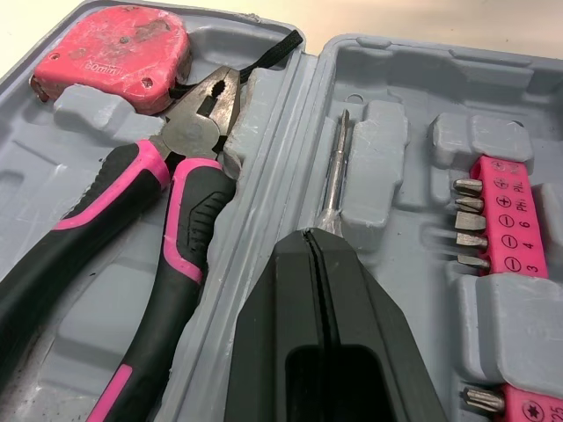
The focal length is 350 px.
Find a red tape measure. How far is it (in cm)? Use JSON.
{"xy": [114, 52], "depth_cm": 15.6}
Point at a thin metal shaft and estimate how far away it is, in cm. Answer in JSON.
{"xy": [334, 176], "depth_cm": 12.3}
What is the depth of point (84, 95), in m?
0.146
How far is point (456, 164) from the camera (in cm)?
12.7
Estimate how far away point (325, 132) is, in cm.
13.4
